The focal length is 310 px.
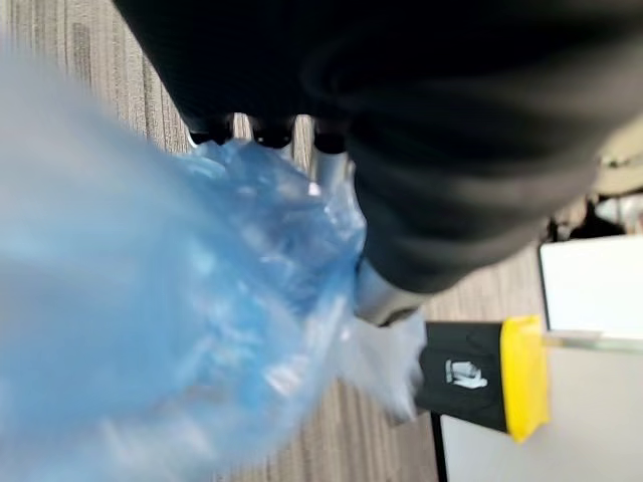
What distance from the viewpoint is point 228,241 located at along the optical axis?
0.388ft

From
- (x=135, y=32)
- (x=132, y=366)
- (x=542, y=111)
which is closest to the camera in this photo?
(x=542, y=111)

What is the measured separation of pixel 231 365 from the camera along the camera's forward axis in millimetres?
108

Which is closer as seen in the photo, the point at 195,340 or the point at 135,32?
the point at 135,32

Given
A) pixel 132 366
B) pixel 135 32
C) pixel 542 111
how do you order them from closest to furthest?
pixel 542 111, pixel 135 32, pixel 132 366

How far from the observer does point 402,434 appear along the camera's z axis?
3.373 feet

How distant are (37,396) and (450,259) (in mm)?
121

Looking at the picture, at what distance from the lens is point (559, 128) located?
0.043 m

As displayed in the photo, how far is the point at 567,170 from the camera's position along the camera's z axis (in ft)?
0.159

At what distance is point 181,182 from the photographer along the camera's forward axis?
0.121 m

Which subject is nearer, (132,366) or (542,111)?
(542,111)

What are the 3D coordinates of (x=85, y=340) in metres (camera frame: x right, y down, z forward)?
(-0.079, 0.027, 0.103)

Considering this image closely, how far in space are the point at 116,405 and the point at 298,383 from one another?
0.060 metres

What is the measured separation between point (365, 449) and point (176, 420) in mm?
963

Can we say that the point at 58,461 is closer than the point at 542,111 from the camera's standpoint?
No

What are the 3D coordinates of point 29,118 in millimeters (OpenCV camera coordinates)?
(-135, -64, 141)

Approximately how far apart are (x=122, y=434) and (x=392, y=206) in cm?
11.1

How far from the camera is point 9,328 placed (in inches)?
3.40

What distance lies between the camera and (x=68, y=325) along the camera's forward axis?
0.099m

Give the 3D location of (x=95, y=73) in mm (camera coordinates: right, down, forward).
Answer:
(-435, -349, 588)

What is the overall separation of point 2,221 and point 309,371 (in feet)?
0.428

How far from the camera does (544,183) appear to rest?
0.163ft
